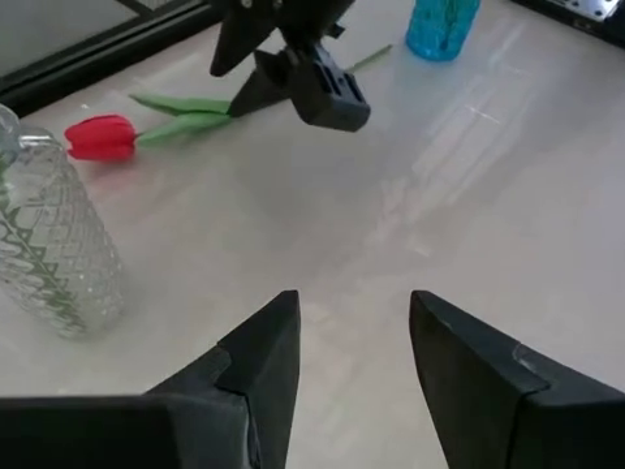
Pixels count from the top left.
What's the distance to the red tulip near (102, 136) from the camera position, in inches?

12.1 inches

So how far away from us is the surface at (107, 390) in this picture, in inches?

9.2 inches

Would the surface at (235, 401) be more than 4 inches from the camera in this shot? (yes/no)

no

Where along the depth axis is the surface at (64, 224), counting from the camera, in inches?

7.1 inches

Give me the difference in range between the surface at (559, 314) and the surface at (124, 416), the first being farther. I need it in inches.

10.1 inches

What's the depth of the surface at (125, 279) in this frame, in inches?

10.8 inches

